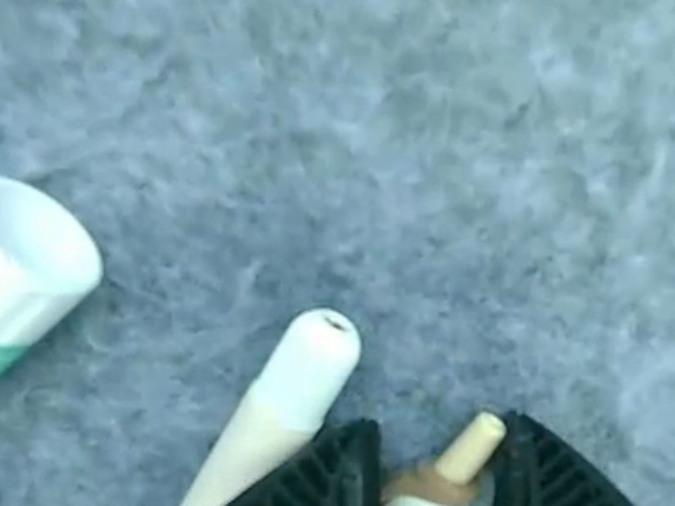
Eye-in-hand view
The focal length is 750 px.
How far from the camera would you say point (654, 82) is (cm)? 9.6cm
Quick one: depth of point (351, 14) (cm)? 10.0cm
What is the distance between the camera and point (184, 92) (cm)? 10.6cm
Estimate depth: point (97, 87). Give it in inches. 4.2in
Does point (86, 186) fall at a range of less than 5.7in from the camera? yep
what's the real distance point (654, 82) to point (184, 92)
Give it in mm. 62mm
